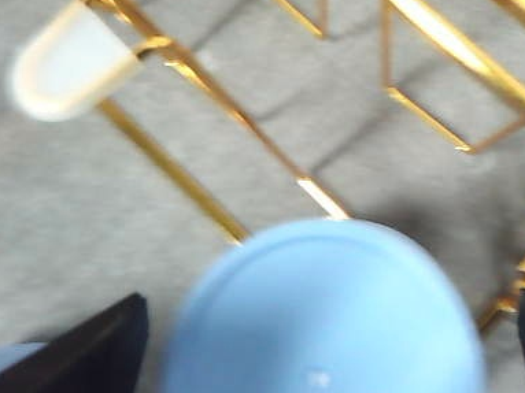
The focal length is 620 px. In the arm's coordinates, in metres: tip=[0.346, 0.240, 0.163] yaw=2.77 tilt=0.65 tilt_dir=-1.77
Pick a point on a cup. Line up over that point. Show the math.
Cup: pixel (324, 371)
Where the gripper would land: (341, 312)
Error right in the image ≈ -0.003 m
Error up in the image ≈ -0.011 m
Image right, in the arm's axes = (cos(yaw), sin(yaw)) = (cos(2.77), sin(2.77)) = (-0.932, 0.363)
Image up, in the arm's axes = (-sin(yaw), cos(yaw)) = (-0.363, -0.932)
Move = error right * image right + error up * image up = -0.003 * (-0.932, 0.363) + (-0.011) * (-0.363, -0.932) = (0.007, 0.009) m
Goal = tip + move = (0.346, 0.240) + (0.007, 0.009) = (0.353, 0.249) m
Length of the move = sqrt(0.007^2 + 0.009^2) = 0.011 m
Lined up before the move (within 0.02 m)? 0.011 < 0.02, so yes
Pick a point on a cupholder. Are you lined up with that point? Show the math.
Cupholder: pixel (458, 43)
Where the gripper would land: (341, 312)
Error right in the image ≈ 0.022 m
Error up in the image ≈ 0.039 m
Image right, in the arm's axes = (cos(yaw), sin(yaw)) = (cos(2.77), sin(2.77)) = (-0.932, 0.363)
Image up, in the arm's axes = (-sin(yaw), cos(yaw)) = (-0.363, -0.932)
Move = error right * image right + error up * image up = 0.022 * (-0.932, 0.363) + 0.039 * (-0.363, -0.932) = (-0.035, -0.028) m
Goal = tip + move = (0.346, 0.240) + (-0.035, -0.028) = (0.311, 0.212) m
Length of the move = sqrt((-0.035)^2 + (-0.028)^2) = 0.045 m
Lined up (within 0.02 m)? 0.045 >= 0.02, so no
